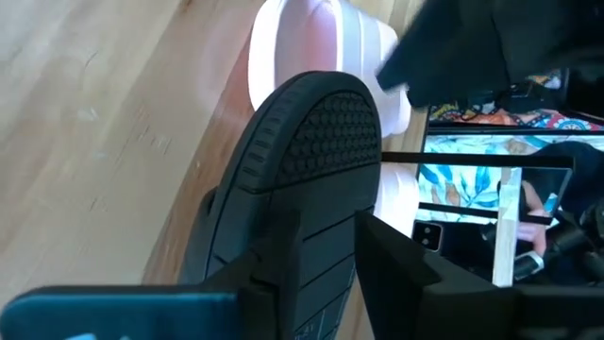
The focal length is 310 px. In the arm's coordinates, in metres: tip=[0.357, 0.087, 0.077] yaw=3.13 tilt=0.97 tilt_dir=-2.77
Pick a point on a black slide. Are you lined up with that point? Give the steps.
Black slide: pixel (303, 168)
Going straight down, the gripper lands at: (185, 204)
Error right in the image ≈ -0.002 m
Error up in the image ≈ 0.020 m
Image right, in the arm's axes = (cos(yaw), sin(yaw)) = (cos(3.13), sin(3.13)) = (-1.000, 0.012)
Image up, in the arm's axes = (-sin(yaw), cos(yaw)) = (-0.012, -1.000)
Move = error right × image right + error up × image up = -0.002 × (-1.000, 0.012) + 0.020 × (-0.012, -1.000) = (0.002, -0.020) m
New position = tip + move = (0.357, 0.087) + (0.002, -0.020) = (0.359, 0.067) m
Distance to move = √(0.002² + (-0.020)²) = 0.02010 m
Lined up (within 0.02 m)? 0.02010 ≥ 0.02, so no
